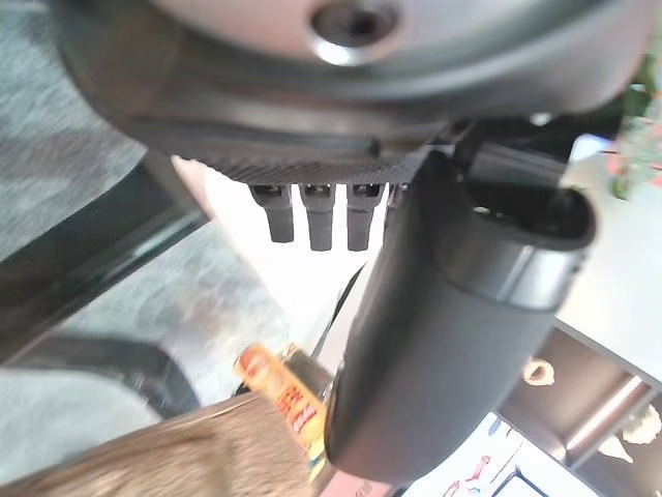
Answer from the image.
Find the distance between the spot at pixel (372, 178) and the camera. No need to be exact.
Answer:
Approximately 9 centimetres.
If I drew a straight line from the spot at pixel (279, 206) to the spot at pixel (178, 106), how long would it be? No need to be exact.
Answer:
Approximately 9 centimetres.
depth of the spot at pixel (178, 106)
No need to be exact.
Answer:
Approximately 5 centimetres.
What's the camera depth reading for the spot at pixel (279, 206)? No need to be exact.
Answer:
Approximately 14 centimetres.
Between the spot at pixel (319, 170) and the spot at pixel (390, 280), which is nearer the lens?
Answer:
The spot at pixel (390, 280).
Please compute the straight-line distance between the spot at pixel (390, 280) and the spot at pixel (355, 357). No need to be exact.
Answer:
Approximately 3 centimetres.
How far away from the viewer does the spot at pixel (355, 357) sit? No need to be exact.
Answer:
Approximately 8 centimetres.
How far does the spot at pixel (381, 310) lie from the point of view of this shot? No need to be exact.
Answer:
Approximately 7 centimetres.
